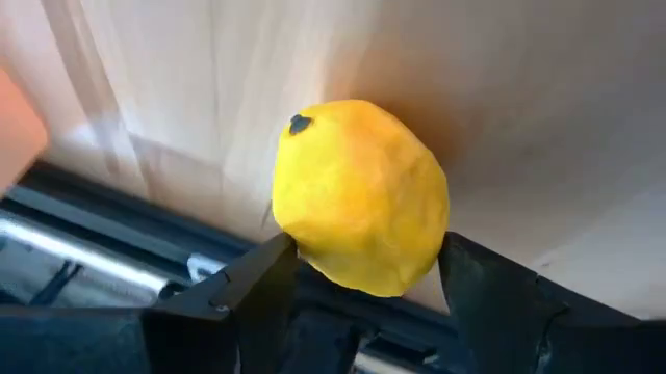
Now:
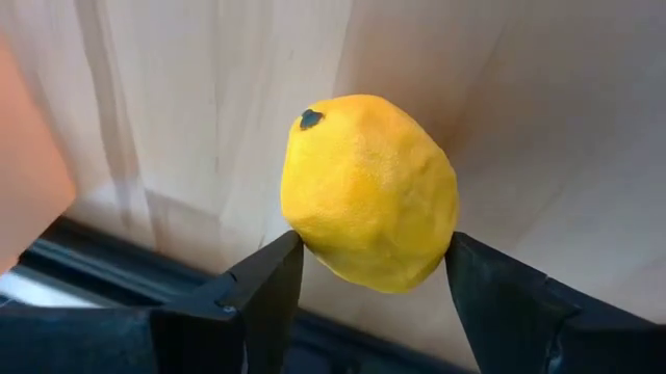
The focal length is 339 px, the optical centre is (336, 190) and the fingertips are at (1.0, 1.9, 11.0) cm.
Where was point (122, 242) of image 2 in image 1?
[110, 190]
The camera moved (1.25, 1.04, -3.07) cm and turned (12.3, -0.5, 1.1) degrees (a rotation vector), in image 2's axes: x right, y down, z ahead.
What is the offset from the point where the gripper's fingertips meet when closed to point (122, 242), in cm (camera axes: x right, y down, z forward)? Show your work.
Match in image 1: (110, 190)
Lens distortion: small
Corrected for the turn = (110, 190) rotated by (-12.3, 0.5, -1.1) degrees = (109, 268)
Parallax in y = 268 - 242 = 26 px
Pixels from centre = 268 - 190 = 78 px
Depth = (focal length · move down - pixels from centre · move ahead) / parallax = (339 · 1.04 - 78 · (-3.07)) / 26 = (352.56 - (-239.46)) / 26 = 592.02 / 26 = 22.8 cm
Right of the camera ≈ -14.6 cm
Down from the camera ≈ 3.6 cm
From the fingertips = (right, down, depth) - fingertips = (-14.6, 3.6, 22.8) - (1.0, 1.9, 11.0) = (-15.6, 1.7, 11.8) cm
If I closed now, would that point be between the fingertips? no
